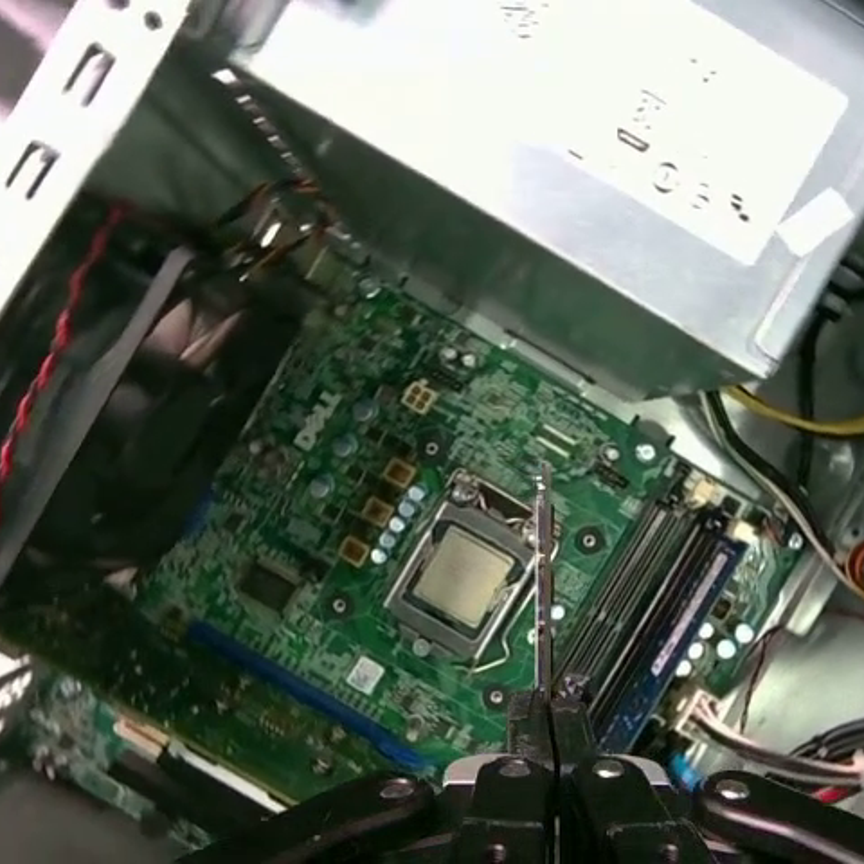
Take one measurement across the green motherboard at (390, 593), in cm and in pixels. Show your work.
True span ≈ 18.1 cm
Endpoints: (277, 796), (522, 358)
Span in pixels = sqrt((522 - 277)^2 + (796 - 358)^2) = 502 px
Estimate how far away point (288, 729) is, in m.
0.258
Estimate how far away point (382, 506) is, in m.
0.286
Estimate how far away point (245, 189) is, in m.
0.218
